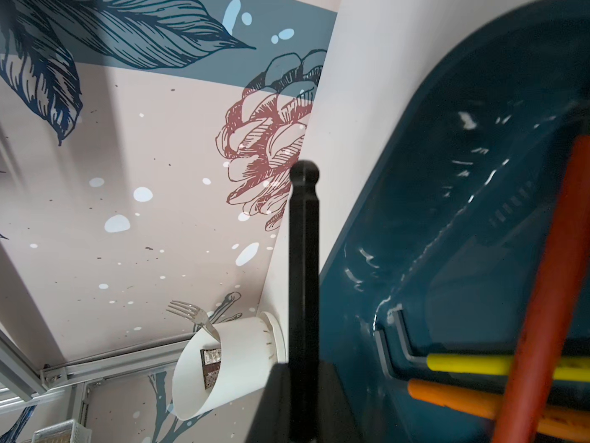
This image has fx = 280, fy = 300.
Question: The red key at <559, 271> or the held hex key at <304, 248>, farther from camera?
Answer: The red key.

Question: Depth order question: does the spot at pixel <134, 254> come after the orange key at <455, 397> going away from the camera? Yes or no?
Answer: Yes.

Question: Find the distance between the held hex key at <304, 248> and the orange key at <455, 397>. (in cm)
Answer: 14.8 centimetres.

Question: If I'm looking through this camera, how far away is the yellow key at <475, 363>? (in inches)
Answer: 6.0 inches.

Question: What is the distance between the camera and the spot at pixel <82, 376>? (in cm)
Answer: 54.5 centimetres.

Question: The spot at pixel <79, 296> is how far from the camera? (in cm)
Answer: 45.6 centimetres.

